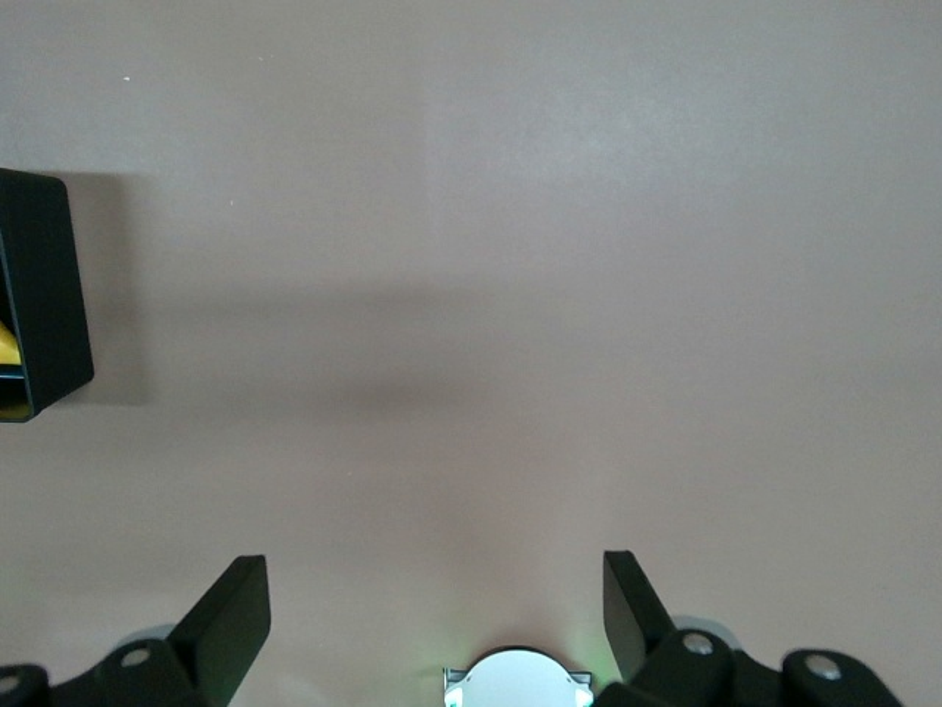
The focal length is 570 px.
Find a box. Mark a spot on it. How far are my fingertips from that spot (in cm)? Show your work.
Where the fingertips would meet: pixel (437, 563), depth ≈ 16.4 cm
Box: pixel (37, 293), depth ≈ 54.4 cm
Ahead = object depth − fingertip depth = 54.4 − 16.4 = 38.0 cm
Right of the fingertips ≈ -41.1 cm
Down from the fingertips ≈ -12.0 cm
Distance = √(ahead² + right² + down²) = √(38.0² + (-41.1)² + (-12.0)²) = 57.2 cm
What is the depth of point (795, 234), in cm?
56.6
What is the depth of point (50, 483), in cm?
68.8
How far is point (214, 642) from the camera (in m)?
0.12
